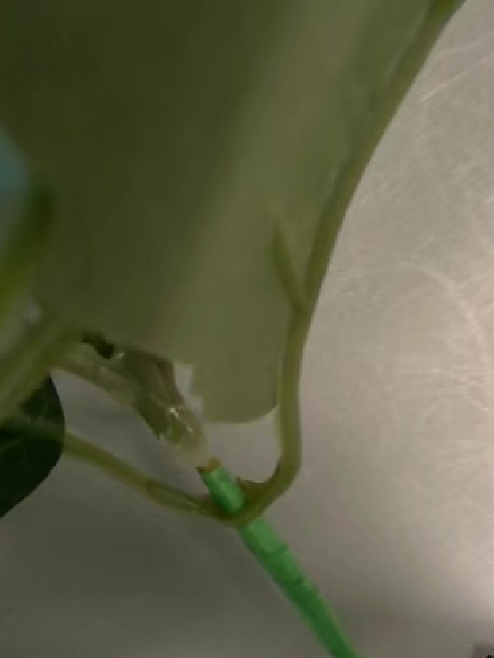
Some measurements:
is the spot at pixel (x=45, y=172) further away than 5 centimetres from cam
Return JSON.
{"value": true}

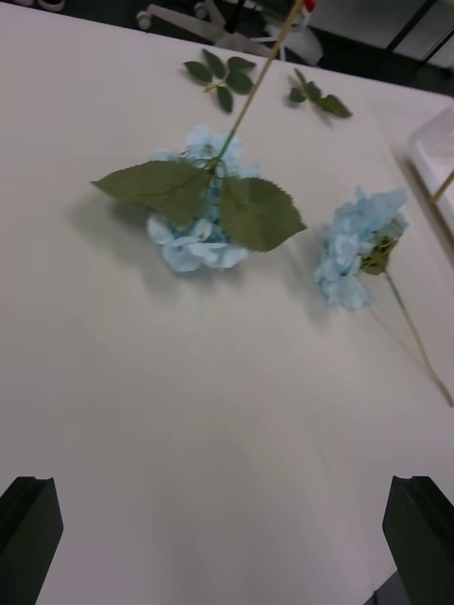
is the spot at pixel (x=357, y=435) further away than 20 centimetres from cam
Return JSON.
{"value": true}

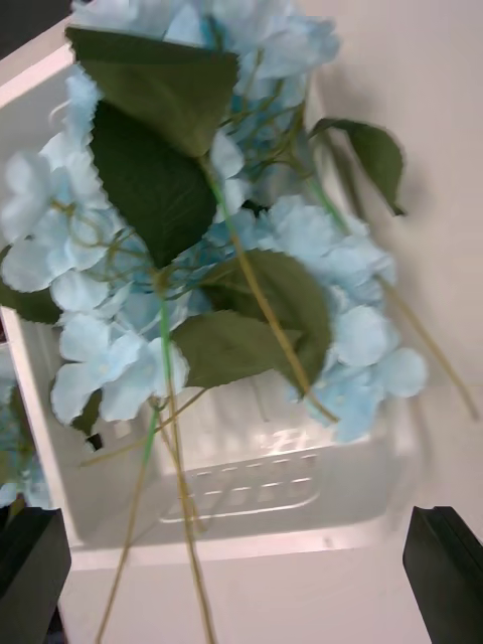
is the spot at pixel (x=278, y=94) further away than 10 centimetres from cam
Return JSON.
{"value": true}

